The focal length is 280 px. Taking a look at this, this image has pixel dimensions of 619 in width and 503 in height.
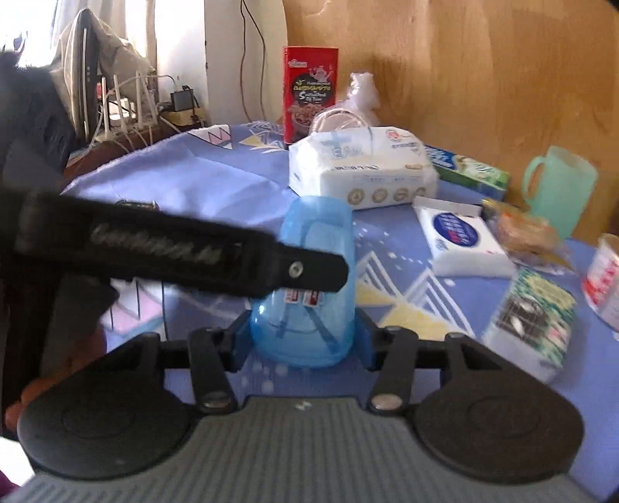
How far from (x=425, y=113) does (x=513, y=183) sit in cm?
20.0

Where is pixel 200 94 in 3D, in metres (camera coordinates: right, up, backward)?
(-0.273, 0.428, -0.687)

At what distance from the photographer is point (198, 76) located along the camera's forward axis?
2.165 feet

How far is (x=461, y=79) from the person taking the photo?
36.2 centimetres

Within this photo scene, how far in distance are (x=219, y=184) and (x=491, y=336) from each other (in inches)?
13.00

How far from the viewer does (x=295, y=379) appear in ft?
0.46

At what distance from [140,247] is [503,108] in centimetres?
50.2

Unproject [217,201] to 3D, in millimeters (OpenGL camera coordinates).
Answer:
(-90, 53, -305)

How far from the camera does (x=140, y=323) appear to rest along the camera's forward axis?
0.17 m

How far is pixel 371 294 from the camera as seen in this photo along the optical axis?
19.1 centimetres

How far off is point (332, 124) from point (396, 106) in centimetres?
18.2

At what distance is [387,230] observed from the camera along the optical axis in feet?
0.85

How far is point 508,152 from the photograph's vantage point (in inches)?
14.10

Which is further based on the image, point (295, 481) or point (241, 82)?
point (241, 82)

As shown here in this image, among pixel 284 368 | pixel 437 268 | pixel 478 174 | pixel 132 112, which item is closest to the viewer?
pixel 284 368

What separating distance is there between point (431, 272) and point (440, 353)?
0.461 ft

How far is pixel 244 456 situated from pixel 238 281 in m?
0.04

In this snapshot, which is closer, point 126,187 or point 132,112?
point 126,187

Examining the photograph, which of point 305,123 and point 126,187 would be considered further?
point 305,123

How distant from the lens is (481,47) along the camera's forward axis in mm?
305

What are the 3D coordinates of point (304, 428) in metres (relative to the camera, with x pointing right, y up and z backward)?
(0.001, -0.035, -0.050)

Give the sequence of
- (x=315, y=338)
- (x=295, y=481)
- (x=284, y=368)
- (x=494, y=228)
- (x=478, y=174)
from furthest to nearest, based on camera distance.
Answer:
(x=478, y=174) → (x=494, y=228) → (x=284, y=368) → (x=315, y=338) → (x=295, y=481)

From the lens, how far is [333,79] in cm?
42.7
